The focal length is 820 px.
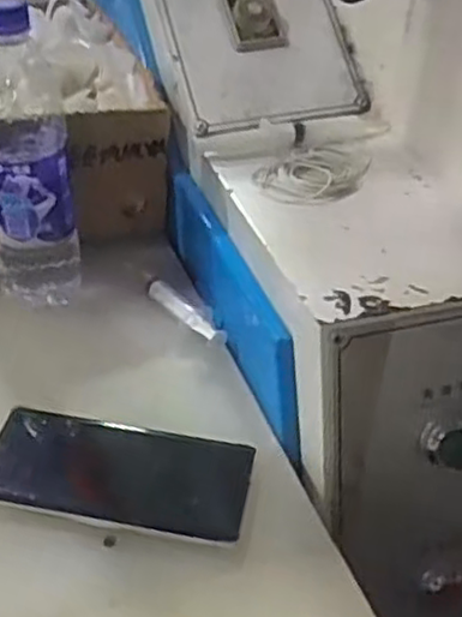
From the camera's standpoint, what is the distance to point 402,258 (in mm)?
524

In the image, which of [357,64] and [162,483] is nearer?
[162,483]

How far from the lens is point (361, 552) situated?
0.54m

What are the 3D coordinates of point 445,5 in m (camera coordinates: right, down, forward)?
(0.141, -0.200, 0.548)

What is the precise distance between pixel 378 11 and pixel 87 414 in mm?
394

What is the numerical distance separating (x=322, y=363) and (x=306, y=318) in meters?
0.03

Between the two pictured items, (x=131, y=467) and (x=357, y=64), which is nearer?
(x=131, y=467)

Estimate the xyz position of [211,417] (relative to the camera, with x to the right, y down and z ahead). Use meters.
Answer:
(-0.013, 0.070, 0.525)

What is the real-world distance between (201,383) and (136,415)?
54 mm

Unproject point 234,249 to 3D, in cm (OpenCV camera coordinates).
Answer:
(0.2, -4.3, 58.7)

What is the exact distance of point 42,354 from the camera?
56.9cm

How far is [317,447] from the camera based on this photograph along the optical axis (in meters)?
0.50

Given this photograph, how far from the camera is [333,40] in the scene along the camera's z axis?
2.333 ft

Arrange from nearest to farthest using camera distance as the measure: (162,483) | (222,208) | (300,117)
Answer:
(162,483) < (222,208) < (300,117)

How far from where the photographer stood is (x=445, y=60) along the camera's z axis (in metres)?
0.58

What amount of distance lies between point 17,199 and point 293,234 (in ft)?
0.63

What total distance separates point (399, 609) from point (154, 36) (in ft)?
1.63

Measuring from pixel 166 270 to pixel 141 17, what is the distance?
0.24 meters

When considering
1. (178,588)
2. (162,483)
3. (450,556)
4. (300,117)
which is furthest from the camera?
(300,117)

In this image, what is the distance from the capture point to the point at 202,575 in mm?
444

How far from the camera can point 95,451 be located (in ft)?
1.65

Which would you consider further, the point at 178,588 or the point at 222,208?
the point at 222,208

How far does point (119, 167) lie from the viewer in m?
0.67
